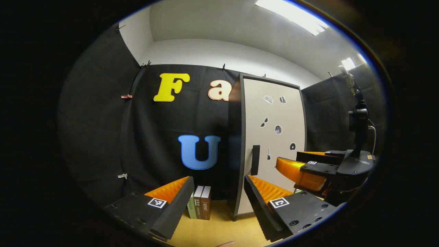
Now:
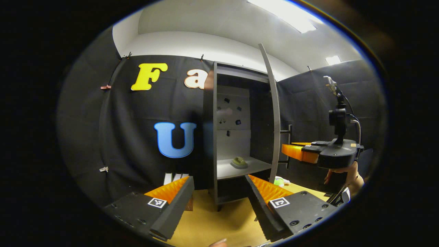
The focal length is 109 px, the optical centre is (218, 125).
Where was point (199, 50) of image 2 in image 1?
[219, 59]
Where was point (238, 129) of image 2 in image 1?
hidden
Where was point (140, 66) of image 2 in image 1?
[161, 75]
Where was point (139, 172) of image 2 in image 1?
[160, 181]
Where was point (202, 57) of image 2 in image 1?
[224, 67]
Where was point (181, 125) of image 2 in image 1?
[206, 138]
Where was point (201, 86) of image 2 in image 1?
[226, 98]
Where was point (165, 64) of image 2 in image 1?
[187, 74]
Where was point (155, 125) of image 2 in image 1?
[179, 138]
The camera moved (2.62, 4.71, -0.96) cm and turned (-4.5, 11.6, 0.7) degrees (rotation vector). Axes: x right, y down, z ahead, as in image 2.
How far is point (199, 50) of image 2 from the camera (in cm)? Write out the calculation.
In image 1: (219, 59)
Lens distortion: too large to triangulate
Depth ≈ 95.5 cm
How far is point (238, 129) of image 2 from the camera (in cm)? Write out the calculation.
In image 1: hidden, so can't triangulate
Depth ≈ 81.5 cm
